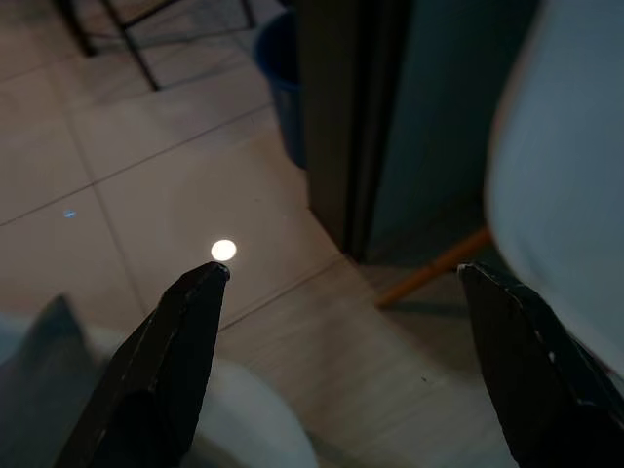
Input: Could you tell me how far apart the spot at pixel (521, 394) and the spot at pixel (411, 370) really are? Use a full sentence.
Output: The actual distance between the spot at pixel (521, 394) and the spot at pixel (411, 370) is close to 0.801m.
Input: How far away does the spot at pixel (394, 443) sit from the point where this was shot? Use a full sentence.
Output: Measured from the camera, the spot at pixel (394, 443) is 0.780m away.
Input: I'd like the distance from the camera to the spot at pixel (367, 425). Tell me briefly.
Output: The depth at the spot at pixel (367, 425) is 0.791m.
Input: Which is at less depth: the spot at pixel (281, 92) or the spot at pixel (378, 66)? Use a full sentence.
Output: In the comparison between the spot at pixel (281, 92) and the spot at pixel (378, 66), the closer to the camera is the spot at pixel (378, 66).
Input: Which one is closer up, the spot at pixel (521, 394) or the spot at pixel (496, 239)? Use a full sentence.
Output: Of the spot at pixel (521, 394) and the spot at pixel (496, 239), the camera is closer to the spot at pixel (521, 394).
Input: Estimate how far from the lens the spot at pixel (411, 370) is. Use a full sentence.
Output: The camera is separated from the spot at pixel (411, 370) by 0.821m.
